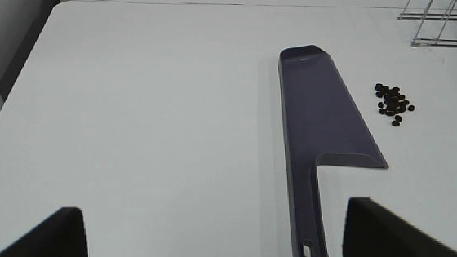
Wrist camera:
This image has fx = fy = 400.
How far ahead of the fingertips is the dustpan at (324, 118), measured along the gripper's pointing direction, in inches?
13.2 inches

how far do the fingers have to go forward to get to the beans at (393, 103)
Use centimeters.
36.3 centimeters

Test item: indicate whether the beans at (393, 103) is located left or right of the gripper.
Right

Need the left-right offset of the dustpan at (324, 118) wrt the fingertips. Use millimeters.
137 millimeters right

